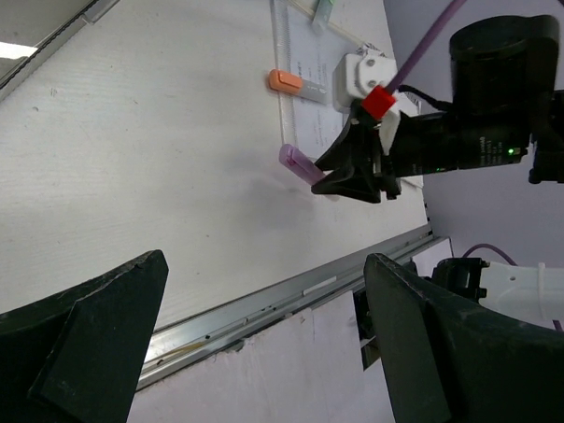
**How far is the spot at pixel (368, 151) from me, looking through this camera? No need to be exact.**
33 cm

**Find the depth of the spot at pixel (11, 269). No need to be exact.**
24 cm

**Is the distance from the camera to the spot at pixel (381, 211) smaller than the distance from the camera to the spot at pixel (422, 88)?**
yes

**The spot at pixel (48, 95) — depth? No need to be exact.**
28 cm

